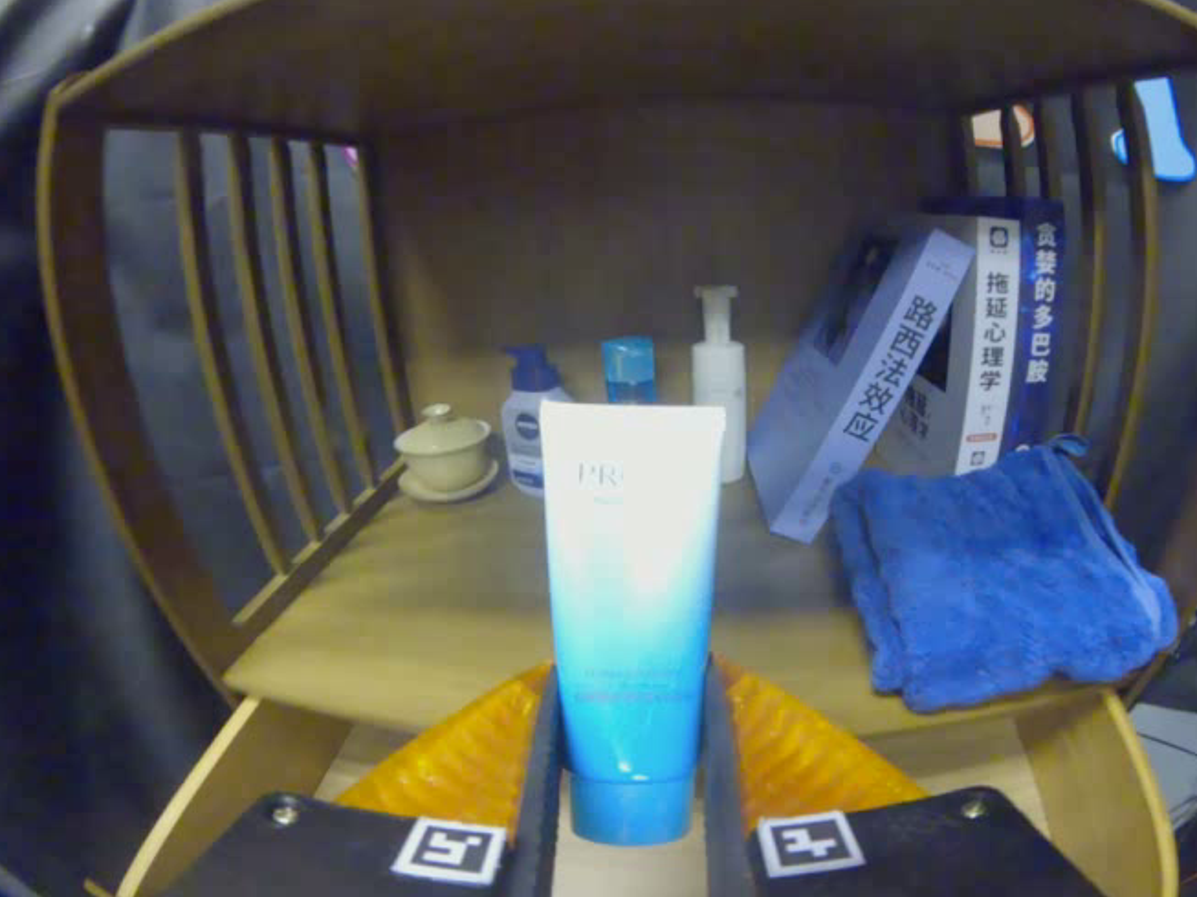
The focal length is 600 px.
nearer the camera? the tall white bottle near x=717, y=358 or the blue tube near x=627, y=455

That's the blue tube.

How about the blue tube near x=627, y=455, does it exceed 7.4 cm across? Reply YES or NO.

NO

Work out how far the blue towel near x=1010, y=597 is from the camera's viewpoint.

Somewhere near 24.1 cm.

